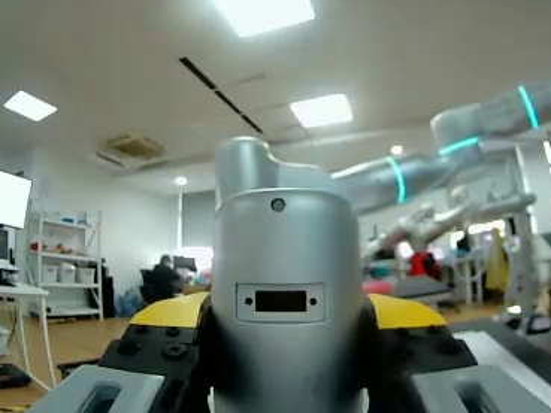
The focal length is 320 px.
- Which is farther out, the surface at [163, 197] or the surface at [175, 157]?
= surface at [163, 197]
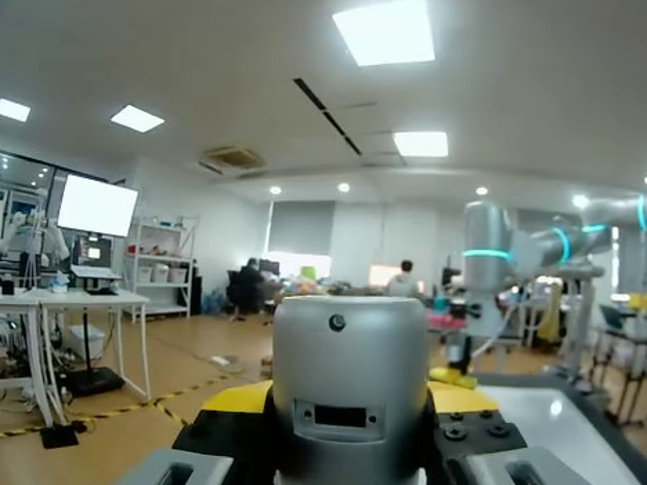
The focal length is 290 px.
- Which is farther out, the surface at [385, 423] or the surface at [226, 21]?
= surface at [226, 21]
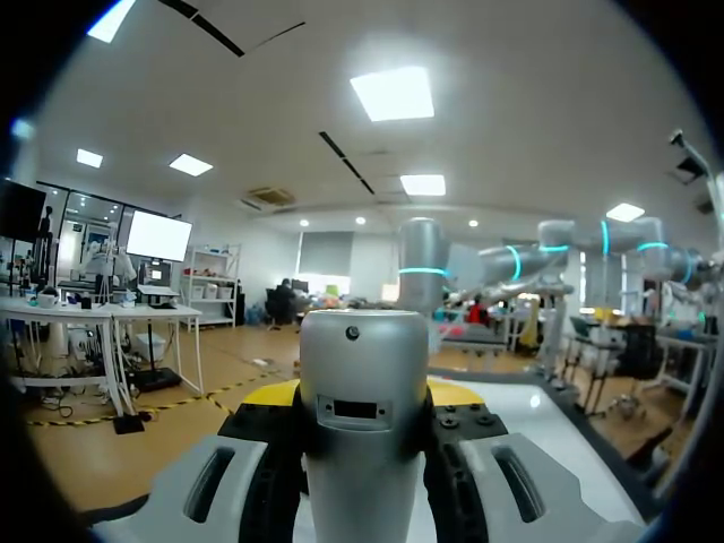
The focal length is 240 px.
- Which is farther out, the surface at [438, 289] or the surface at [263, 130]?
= surface at [263, 130]
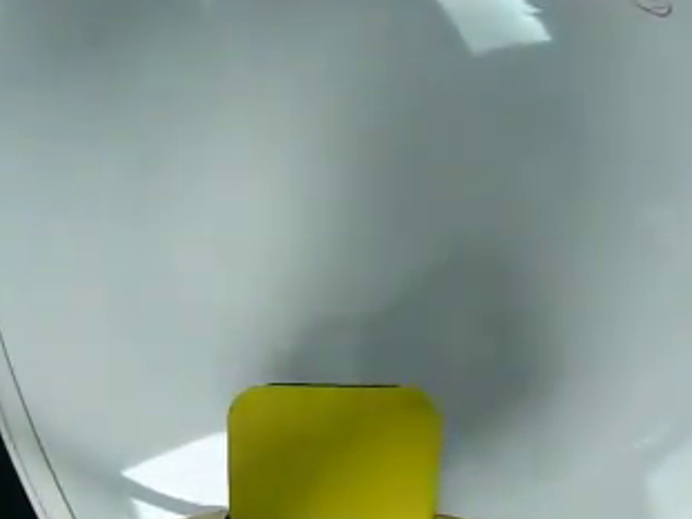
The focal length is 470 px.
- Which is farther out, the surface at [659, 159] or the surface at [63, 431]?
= surface at [659, 159]
